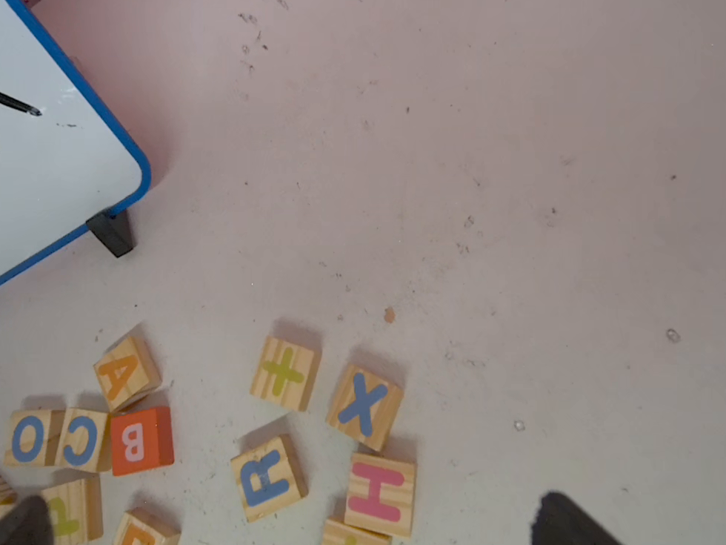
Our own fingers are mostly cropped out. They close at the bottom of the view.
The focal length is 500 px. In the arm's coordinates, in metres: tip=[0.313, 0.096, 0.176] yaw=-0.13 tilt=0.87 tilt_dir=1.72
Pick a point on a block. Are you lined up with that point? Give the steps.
Block: pixel (264, 469)
Going straight down, the gripper lands at: (407, 476)
Gap right in the picture ≈ -0.072 m
Gap up in the picture ≈ 0.001 m
Picture right, in the arm's axes = (cos(yaw), sin(yaw)) = (cos(-0.13), sin(-0.13)) = (0.992, -0.130)
Picture up, in the arm's axes = (-sin(yaw), cos(yaw)) = (0.130, 0.992)
Move = gap right × picture right + gap up × picture up = -0.072 × (0.992, -0.130) + 0.001 × (0.130, 0.992) = (-0.071, 0.010) m
Target = tip + move = (0.313, 0.096) + (-0.071, 0.010) = (0.242, 0.106) m
Distance to move = √((-0.071)² + 0.010²) = 0.072 m
Lined up (within 0.02 m)? 0.072 ≥ 0.02, so no
